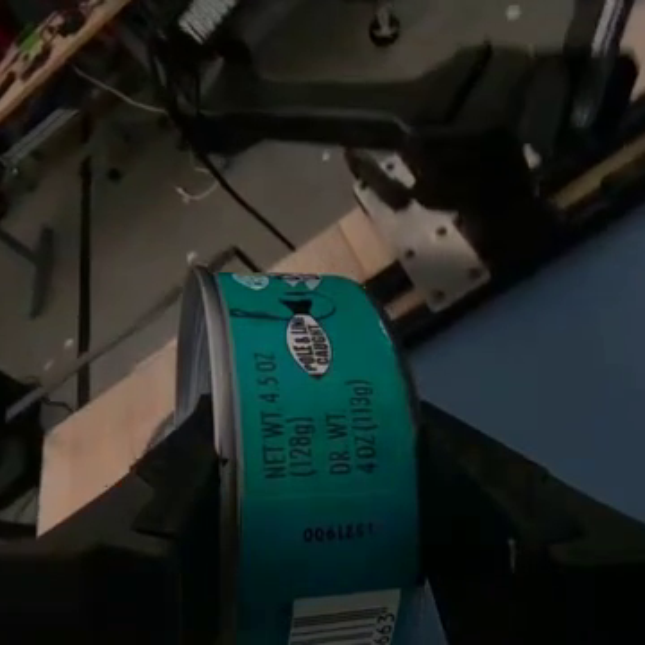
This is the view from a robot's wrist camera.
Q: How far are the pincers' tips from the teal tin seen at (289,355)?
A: ~2.5 cm
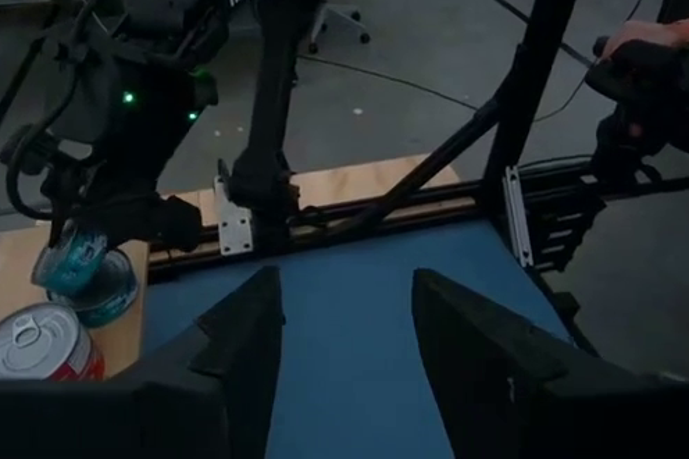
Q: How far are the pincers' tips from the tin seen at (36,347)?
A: ~36.8 cm
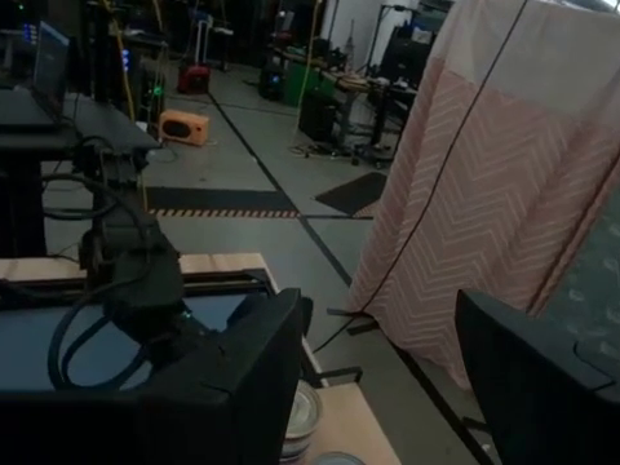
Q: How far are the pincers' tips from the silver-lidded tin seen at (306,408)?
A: ~43.2 cm
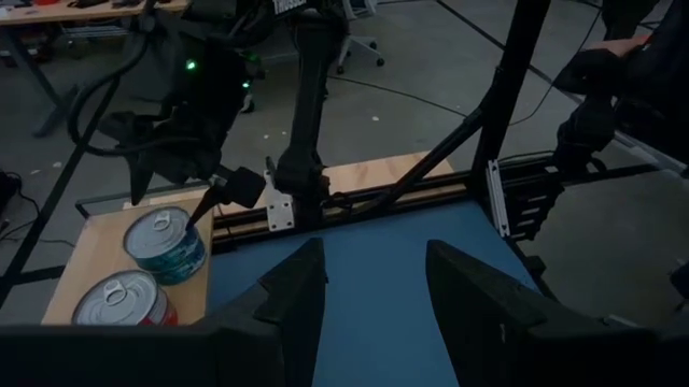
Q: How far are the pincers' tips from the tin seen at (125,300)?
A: ~37.2 cm
